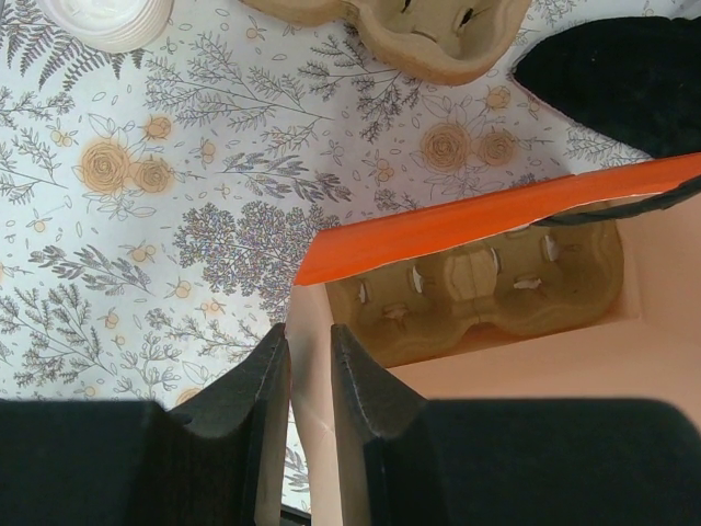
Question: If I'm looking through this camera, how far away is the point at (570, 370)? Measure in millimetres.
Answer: 312 millimetres

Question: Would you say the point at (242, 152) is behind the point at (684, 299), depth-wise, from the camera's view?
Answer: Yep

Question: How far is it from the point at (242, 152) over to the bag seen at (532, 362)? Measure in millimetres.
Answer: 270 millimetres

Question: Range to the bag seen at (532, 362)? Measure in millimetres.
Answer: 328 millimetres

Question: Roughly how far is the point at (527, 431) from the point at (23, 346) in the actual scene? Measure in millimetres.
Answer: 470 millimetres

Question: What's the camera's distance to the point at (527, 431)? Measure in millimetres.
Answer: 34 millimetres

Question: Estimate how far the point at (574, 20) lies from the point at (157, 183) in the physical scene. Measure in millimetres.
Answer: 357 millimetres

